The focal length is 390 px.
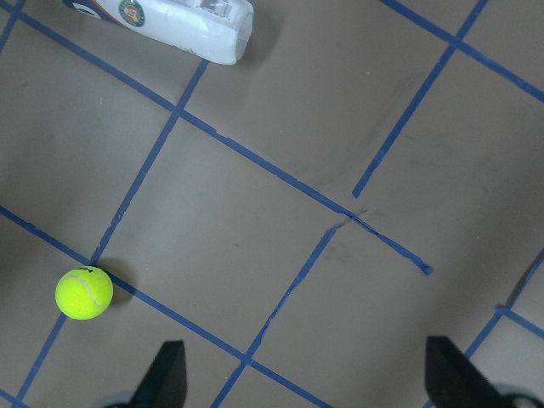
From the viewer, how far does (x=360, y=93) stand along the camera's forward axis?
47.6 centimetres

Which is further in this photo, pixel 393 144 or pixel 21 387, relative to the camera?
pixel 21 387

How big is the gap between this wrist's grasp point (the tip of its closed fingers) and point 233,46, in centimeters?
34.8

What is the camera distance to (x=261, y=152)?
49.3 cm

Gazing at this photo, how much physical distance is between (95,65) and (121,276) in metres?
0.273

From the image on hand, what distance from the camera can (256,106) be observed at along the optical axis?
486 mm

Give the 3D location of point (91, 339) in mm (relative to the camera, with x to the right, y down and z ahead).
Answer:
(-251, 185, 543)

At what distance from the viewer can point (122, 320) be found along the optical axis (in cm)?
53.6

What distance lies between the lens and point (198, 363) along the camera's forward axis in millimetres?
537

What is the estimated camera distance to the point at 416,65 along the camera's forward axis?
46.7cm

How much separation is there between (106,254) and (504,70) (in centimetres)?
54.5

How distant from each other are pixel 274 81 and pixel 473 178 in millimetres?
270

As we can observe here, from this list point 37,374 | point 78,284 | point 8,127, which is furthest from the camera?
point 37,374

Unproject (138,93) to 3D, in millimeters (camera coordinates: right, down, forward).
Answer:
(-168, -140, 494)

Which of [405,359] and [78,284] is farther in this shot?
[405,359]

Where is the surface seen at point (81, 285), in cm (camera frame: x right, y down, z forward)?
(-23.0, 9.5, 47.3)

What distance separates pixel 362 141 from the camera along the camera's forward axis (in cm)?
48.3

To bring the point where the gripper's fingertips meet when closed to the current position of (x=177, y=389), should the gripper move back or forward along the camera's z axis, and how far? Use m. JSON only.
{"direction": "back", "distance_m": 0.027}

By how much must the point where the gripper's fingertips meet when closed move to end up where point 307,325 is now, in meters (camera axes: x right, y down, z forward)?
(0.033, 0.100, 0.359)

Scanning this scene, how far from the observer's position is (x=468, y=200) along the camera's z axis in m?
0.483

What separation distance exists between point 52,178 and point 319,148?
350mm

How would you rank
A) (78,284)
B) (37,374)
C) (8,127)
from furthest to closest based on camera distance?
(37,374)
(8,127)
(78,284)

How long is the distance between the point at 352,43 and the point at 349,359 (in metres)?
0.399

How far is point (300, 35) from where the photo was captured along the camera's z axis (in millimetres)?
472

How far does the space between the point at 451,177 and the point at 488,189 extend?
4.7 centimetres

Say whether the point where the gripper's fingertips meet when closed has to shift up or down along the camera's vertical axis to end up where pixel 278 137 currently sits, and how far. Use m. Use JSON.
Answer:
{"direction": "up", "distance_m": 0.143}
